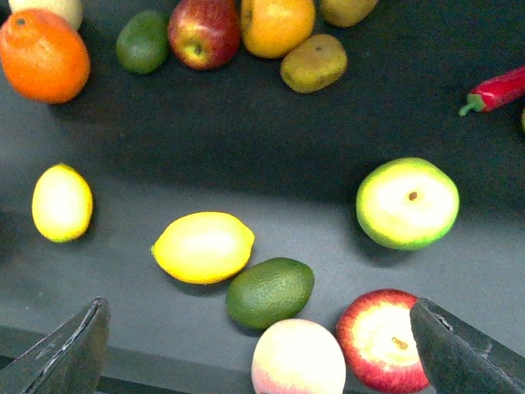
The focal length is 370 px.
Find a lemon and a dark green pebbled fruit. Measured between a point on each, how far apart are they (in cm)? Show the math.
Lemon: at (204, 246), depth ≈ 32.1 cm
Dark green pebbled fruit: at (143, 41), depth ≈ 41.9 cm
Offset in the image plane ≈ 24.0 cm
Depth offset = 41.9 - 32.1 = 9.8 cm
Total distance = √(offset in the image plane² + depth offset²) = √(24.0² + 9.8²) = 25.9 cm
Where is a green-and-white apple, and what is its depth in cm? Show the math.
Position in the image: (407, 200)
Edge pixels: (372, 239), (440, 171)
Size in pixels = √((440 - 372)² + (239 - 171)²) = 96 px
True size ≈ 7.8 cm
Distance from the camera = focal length · true size / size in pixels = 370 · 7.8 / 96 = 30.1 cm
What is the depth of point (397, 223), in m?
0.310
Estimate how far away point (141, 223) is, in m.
0.394
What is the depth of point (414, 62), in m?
0.424
